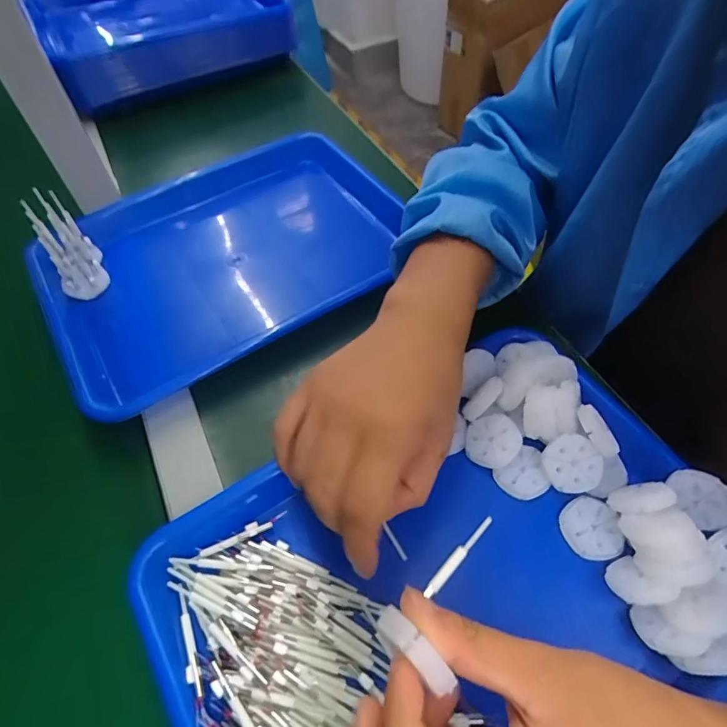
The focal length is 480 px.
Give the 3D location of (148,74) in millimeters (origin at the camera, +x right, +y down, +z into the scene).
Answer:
(-285, -384, 636)

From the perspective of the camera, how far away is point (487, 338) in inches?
14.73

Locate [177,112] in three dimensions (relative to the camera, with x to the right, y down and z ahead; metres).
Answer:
(-0.252, -0.339, 0.647)

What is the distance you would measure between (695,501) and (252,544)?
279 mm

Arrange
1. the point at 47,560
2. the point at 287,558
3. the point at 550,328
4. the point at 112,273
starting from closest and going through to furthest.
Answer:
1. the point at 287,558
2. the point at 550,328
3. the point at 112,273
4. the point at 47,560

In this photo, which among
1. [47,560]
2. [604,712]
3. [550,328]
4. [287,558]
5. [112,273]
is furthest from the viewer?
[47,560]

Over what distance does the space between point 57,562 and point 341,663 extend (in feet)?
1.85

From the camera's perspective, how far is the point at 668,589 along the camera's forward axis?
0.26 meters

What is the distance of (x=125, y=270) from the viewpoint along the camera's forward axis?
1.533 feet

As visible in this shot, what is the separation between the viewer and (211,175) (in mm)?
519

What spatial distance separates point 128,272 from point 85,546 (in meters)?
0.43

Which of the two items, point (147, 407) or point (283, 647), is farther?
point (147, 407)

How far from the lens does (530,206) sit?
355 mm

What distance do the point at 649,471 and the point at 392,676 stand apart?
0.22m

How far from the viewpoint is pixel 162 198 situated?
19.67 inches

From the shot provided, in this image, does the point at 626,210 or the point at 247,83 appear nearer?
the point at 626,210

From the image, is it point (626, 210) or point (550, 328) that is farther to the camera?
point (550, 328)

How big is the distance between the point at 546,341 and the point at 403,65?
7.917 feet

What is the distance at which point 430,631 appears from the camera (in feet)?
0.62

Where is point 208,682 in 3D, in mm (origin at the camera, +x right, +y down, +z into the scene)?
(-84, 173, 259)

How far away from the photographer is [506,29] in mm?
1531

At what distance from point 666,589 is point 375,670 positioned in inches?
6.59

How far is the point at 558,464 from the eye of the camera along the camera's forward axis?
0.32 meters
